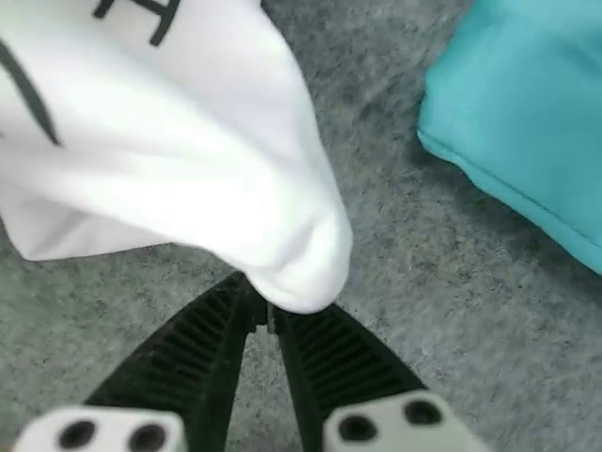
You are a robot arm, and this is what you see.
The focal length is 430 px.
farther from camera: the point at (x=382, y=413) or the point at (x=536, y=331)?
point at (x=536, y=331)
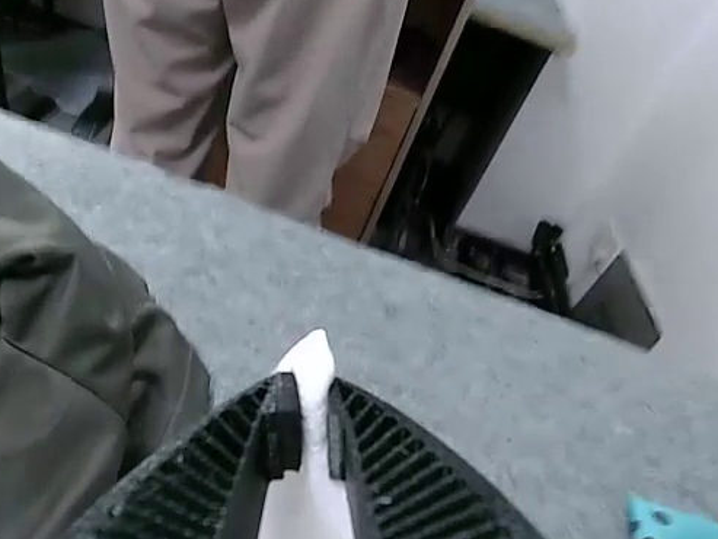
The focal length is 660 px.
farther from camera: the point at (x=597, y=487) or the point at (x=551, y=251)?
point at (x=551, y=251)
